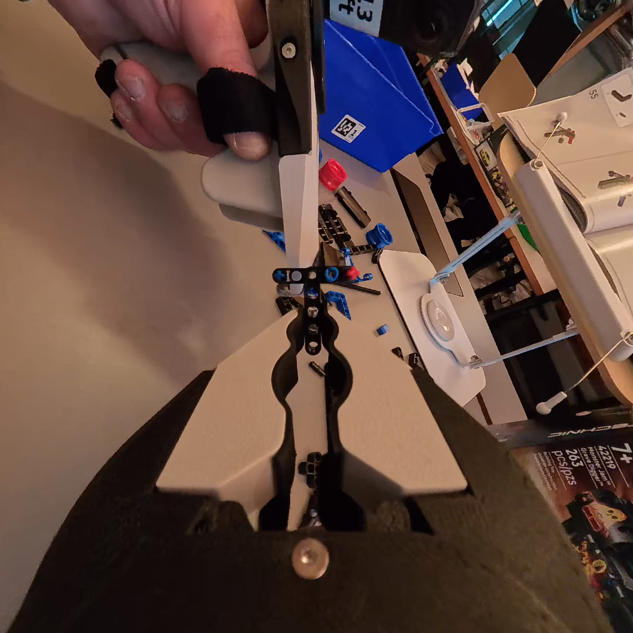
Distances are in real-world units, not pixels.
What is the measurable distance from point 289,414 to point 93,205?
196 mm

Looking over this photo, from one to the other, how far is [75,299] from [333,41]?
1.107 ft

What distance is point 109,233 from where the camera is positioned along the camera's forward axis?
0.638 feet

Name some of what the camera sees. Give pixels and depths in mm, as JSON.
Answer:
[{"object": "stand", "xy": [574, 256], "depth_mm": 300}, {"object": "blue bin", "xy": [368, 98], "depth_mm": 407}]

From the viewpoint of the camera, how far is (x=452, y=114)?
6.047 feet

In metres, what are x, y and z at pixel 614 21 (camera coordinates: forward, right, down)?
(5.362, 4.619, -4.533)

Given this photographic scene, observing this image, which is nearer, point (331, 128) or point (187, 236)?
point (187, 236)

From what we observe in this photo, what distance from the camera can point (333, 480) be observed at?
0.686 feet

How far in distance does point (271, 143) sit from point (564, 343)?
4.634 ft

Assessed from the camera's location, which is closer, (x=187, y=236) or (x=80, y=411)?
(x=80, y=411)

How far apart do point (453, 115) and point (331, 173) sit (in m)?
1.858

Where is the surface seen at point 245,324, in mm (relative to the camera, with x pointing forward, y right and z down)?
(233, -53, 7)

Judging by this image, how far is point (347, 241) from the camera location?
14.59 inches

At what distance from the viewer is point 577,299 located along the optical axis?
301mm

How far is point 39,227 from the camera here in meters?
0.170

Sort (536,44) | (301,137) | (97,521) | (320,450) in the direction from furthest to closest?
(536,44)
(320,450)
(301,137)
(97,521)

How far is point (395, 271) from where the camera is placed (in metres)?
0.429

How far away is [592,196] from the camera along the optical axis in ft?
1.008
